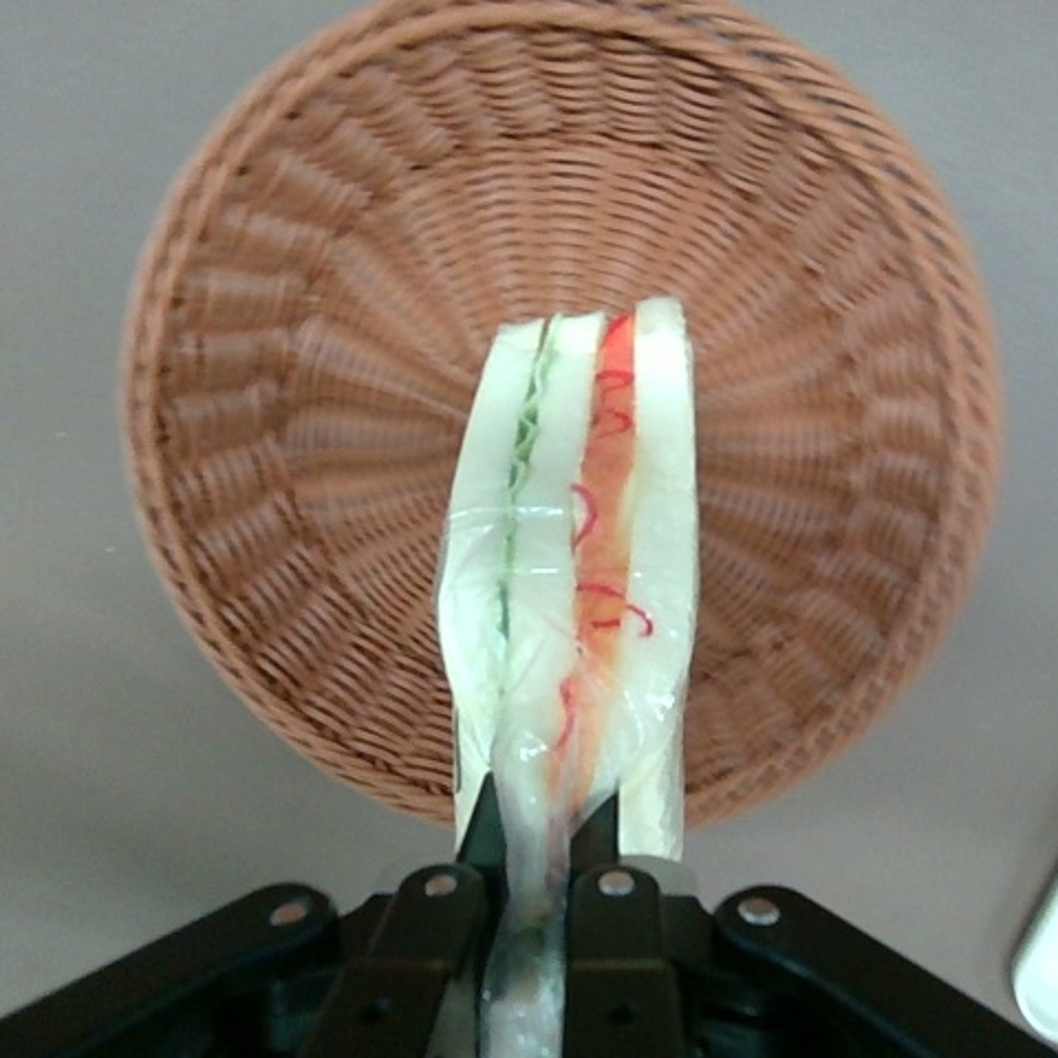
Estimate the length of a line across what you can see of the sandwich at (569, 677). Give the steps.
True span ≈ 4.3 cm
Opposite edges: (448, 677), (688, 677)
Span in pixels = 688 - 448 = 240 px
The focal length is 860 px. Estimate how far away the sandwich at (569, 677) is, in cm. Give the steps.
Distance = focal length × true span / span in pixels = 860 × 4.3 / 240 = 15.4 cm
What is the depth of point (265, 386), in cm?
31.7
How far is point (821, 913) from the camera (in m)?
0.109
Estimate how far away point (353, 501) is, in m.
0.335
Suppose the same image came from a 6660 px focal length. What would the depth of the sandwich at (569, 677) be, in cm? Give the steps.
Distance = focal length × true span / span in pixels = 6660 × 4.3 / 240 = 119.3 cm
